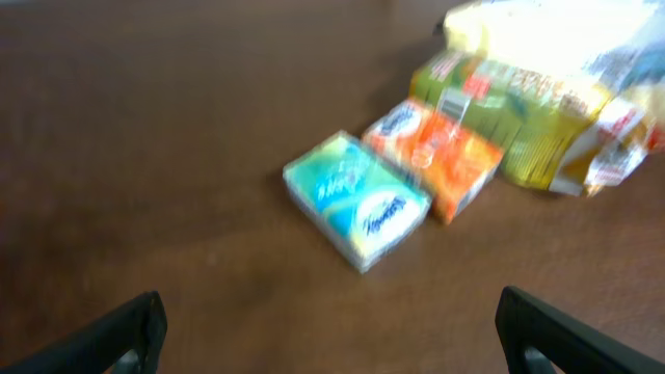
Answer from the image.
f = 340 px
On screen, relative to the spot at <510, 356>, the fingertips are higher.
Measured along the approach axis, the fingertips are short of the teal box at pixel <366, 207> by 9.4 cm.
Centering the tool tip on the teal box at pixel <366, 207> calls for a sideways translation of 1.9 cm right.
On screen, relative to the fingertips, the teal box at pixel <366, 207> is higher.
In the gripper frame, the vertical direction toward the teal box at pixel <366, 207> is down.
